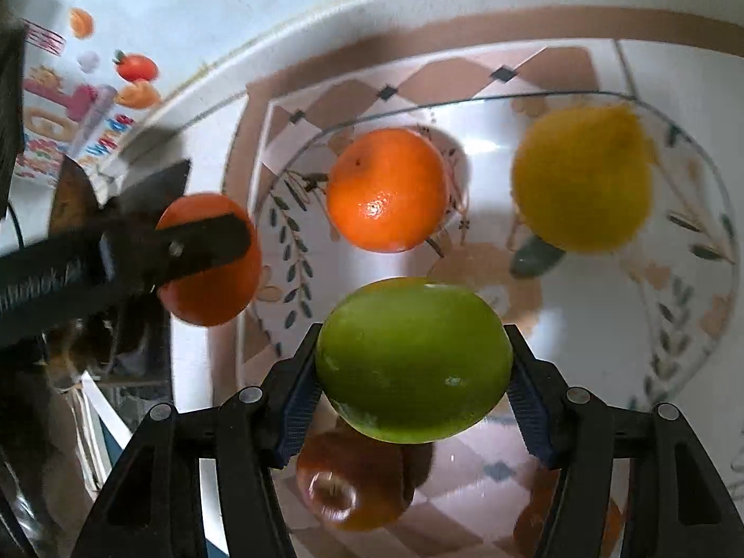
Prompt: Calling sorted(objects, key=lambda o: o.y) on pixel coordinates with y pointing down, which is first, the green citrus or the tangerine @ x=387, y=189?
Response: the tangerine

Prompt: With pixel columns counted from the left edge, is the leaf-patterned plate @ x=697, y=225's column minus the centre column negative or positive?
Response: positive

Prompt: Assuming they are the same real size, which would fill less of this camera's frame, the green citrus or the tangerine @ x=387, y=189?
Response: the tangerine

Prompt: Flicking between left and right images of a stereo camera here, which would appear to jump more: the tangerine @ x=387, y=189 or the green citrus?
Response: the green citrus

